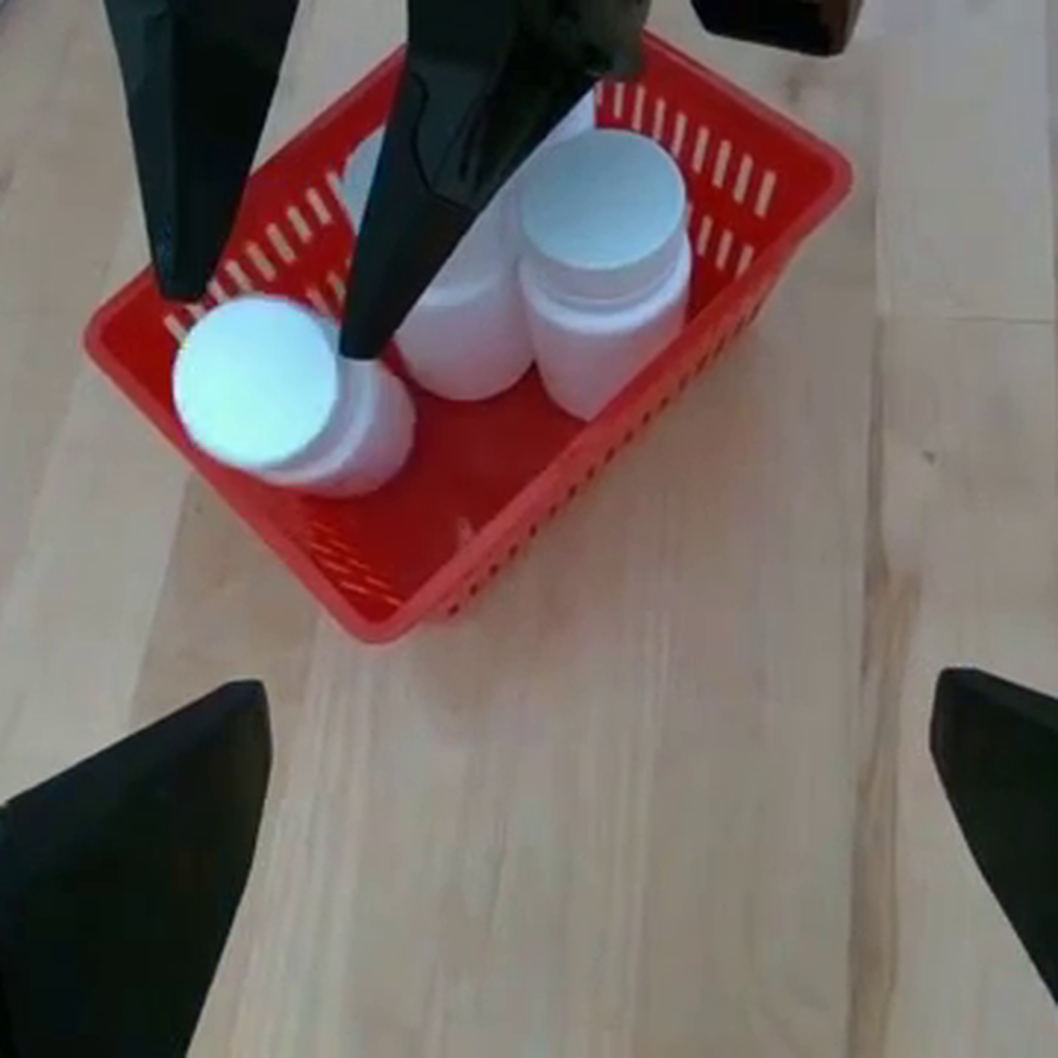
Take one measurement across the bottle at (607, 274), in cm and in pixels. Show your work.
Actual span ≈ 3.7 cm
Endpoints: (521, 274), (689, 274)
Apparent span = 689 − 521 = 168 px
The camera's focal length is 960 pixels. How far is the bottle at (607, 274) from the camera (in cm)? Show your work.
Depth = focal length × actual span / apparent span = 960 × 3.7 / 168 = 21.1 cm
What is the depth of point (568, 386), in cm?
23.9
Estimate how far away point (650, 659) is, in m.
0.241
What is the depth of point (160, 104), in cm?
17.9
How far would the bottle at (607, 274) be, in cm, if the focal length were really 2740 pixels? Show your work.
Depth = focal length × actual span / apparent span = 2740 × 3.7 / 168 = 60.3 cm
